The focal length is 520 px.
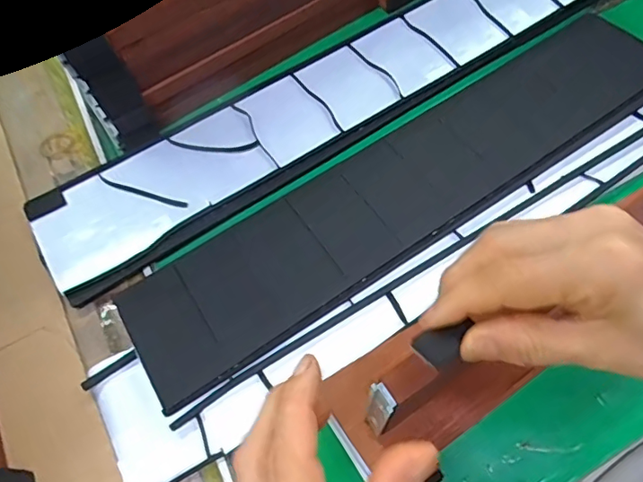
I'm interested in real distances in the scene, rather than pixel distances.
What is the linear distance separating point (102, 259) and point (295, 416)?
0.282 m

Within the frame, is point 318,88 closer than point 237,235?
No

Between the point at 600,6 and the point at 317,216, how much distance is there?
0.378 meters

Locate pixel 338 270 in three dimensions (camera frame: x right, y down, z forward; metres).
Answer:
(0.012, 0.021, 0.379)

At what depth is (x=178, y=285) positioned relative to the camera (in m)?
0.384

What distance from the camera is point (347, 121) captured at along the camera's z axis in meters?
0.449

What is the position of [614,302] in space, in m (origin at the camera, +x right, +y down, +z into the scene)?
(0.105, 0.022, 0.182)

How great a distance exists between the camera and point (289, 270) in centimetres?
38.3

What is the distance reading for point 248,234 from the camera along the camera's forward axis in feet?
1.315

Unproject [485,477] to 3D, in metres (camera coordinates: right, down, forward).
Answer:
(0.104, 0.149, 0.330)

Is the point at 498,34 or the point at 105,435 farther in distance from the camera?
the point at 498,34

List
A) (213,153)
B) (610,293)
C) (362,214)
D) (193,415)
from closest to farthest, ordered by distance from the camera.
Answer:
(610,293)
(193,415)
(362,214)
(213,153)

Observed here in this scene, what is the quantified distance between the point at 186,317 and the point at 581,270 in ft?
0.893

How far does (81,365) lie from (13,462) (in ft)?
0.229

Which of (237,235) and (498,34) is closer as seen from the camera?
(237,235)

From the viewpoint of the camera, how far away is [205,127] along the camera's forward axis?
0.465 metres

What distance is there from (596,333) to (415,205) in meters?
0.219

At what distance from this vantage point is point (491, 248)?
8.14 inches

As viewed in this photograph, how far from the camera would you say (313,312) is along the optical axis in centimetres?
37.6

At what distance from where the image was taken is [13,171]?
47.8cm

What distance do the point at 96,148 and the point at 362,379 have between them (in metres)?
0.327

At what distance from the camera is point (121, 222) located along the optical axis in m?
0.427

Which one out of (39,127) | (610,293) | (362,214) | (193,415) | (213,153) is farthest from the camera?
(39,127)
